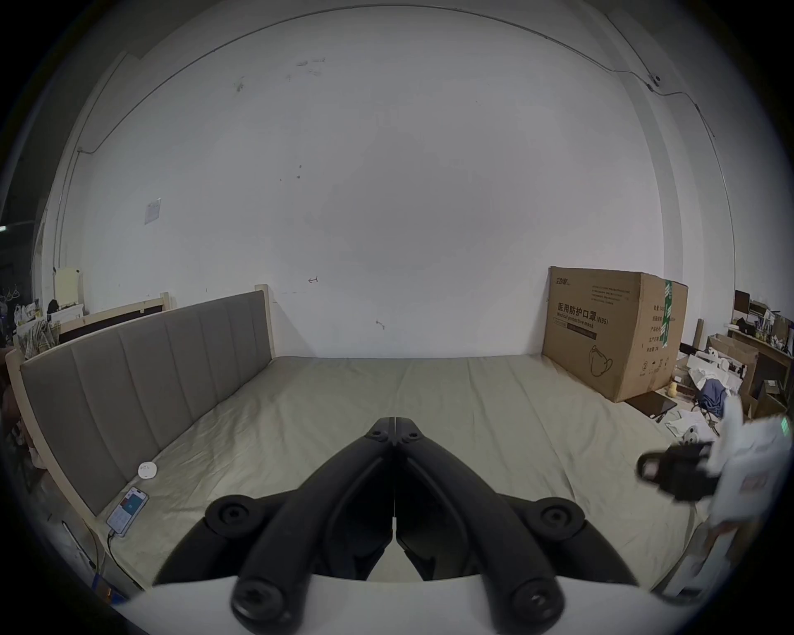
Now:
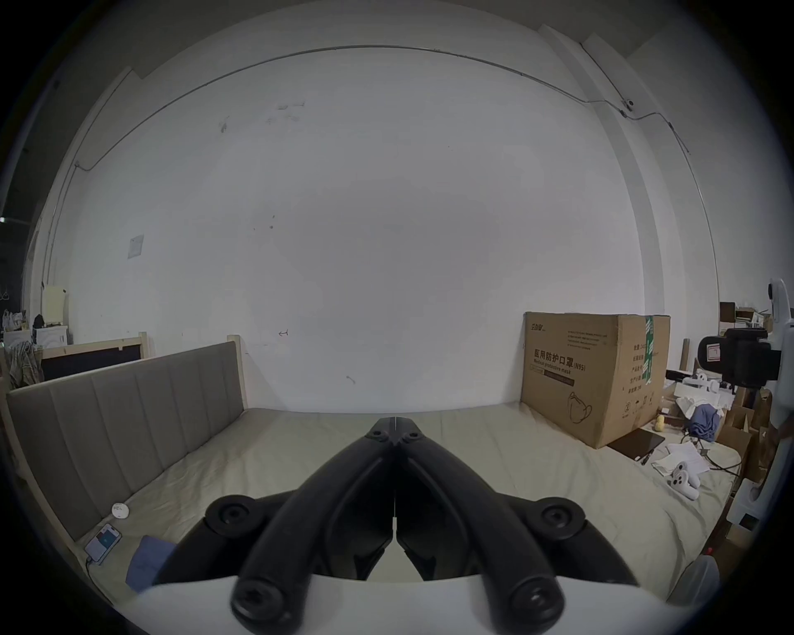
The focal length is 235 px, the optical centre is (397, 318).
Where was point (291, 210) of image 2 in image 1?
[318, 160]
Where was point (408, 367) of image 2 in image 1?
[437, 313]
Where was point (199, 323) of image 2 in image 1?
[225, 276]
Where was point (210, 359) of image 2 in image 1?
[240, 307]
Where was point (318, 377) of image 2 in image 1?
[348, 323]
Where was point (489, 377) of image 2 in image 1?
[514, 327]
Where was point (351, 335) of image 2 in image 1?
[382, 281]
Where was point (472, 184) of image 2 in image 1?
[500, 138]
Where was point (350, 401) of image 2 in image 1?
[379, 346]
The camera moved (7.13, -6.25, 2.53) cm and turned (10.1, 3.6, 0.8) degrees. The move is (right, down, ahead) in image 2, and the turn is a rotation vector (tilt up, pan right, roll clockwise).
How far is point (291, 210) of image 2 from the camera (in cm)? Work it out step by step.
Same point in image 1: (318, 160)
Lens distortion: too large to triangulate
Depth ≈ 105.6 cm
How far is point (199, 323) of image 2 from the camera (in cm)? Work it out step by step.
Same point in image 1: (225, 276)
Lens distortion: too large to triangulate
Depth ≈ 102.5 cm
